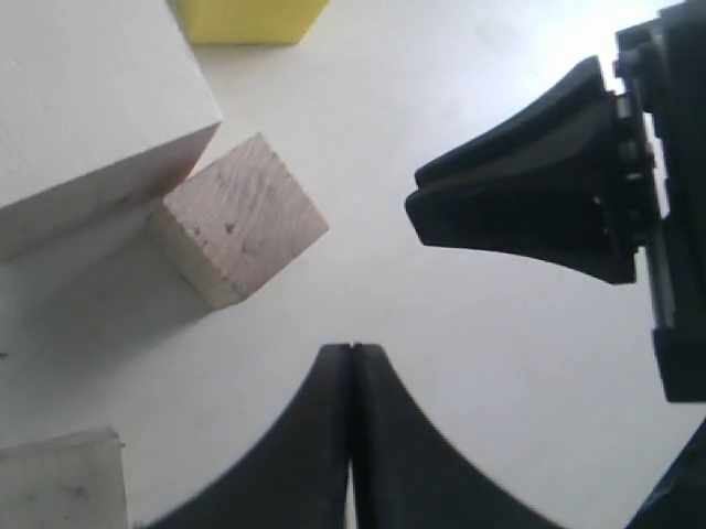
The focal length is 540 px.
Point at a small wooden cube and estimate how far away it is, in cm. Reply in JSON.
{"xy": [236, 223], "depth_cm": 20.8}
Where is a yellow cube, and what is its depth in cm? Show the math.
Pixel: (212, 21)
Edges: (183, 22), (312, 22)
Span in the image = 312 - 183 = 129 px
True span ≈ 6.1 cm
Depth = focal length * true span / span in the image = 540 * 6.1 / 129 = 25.5 cm
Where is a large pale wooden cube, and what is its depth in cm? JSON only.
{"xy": [111, 115], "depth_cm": 16.6}
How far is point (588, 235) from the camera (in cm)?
15.6
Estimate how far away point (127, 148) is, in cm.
16.7
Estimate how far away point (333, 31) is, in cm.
30.6
